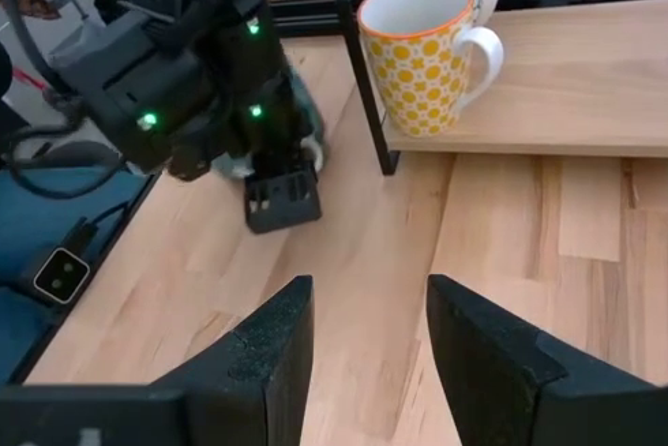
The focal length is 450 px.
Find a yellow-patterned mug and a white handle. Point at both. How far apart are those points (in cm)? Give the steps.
Yellow-patterned mug: pixel (420, 34), depth ≈ 30.0 cm
White handle: pixel (480, 36), depth ≈ 30.4 cm
Offset across the image ≈ 4.2 cm
Depth offset = 30.4 − 30.0 = 0.4 cm
Straight-line distance = √(offset across the image² + depth offset²) = √(4.2² + 0.4²) = 4.2 cm
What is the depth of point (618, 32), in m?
0.405
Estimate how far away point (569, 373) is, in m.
0.061
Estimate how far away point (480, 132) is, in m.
0.376
